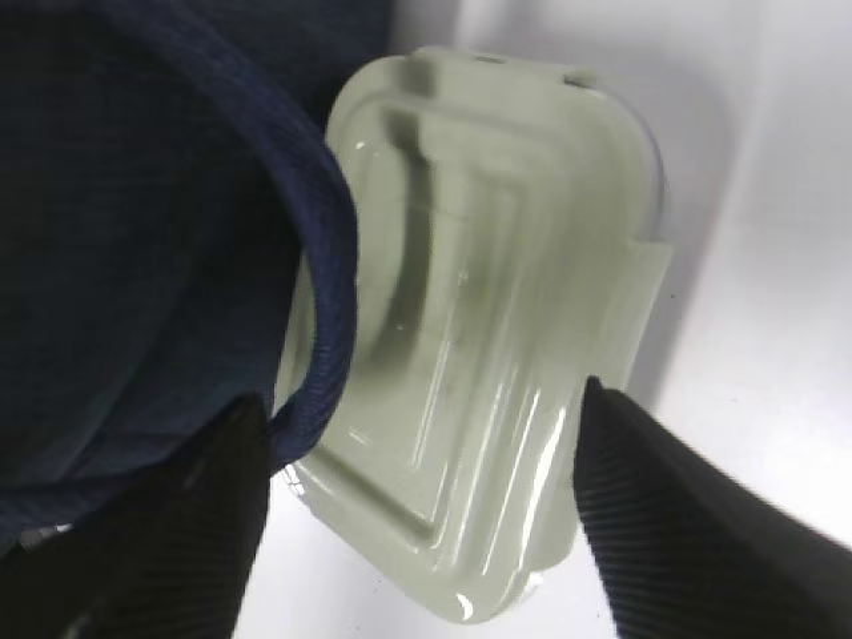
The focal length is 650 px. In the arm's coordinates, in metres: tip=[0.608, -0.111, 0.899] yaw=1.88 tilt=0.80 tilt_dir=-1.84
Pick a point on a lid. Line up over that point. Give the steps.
Lid: pixel (493, 345)
Spot straight below the gripper: (551, 395)
Offset right in the picture ≈ -0.015 m
Offset up in the picture ≈ 0.011 m
Picture right, in the arm's axes = (cos(yaw), sin(yaw)) = (cos(1.88), sin(1.88)) = (-0.304, 0.953)
Picture up, in the arm's axes = (-sin(yaw), cos(yaw)) = (-0.953, -0.304)
Move = offset right * picture right + offset up * picture up = -0.015 * (-0.304, 0.953) + 0.011 * (-0.953, -0.304) = (-0.006, -0.018) m
Goal = tip + move = (0.608, -0.111) + (-0.006, -0.018) = (0.602, -0.129) m
Distance to move = sqrt((-0.006)^2 + (-0.018)^2) = 0.019 m
Lined up to begin with (within 0.02 m)? 0.019 < 0.02, so yes
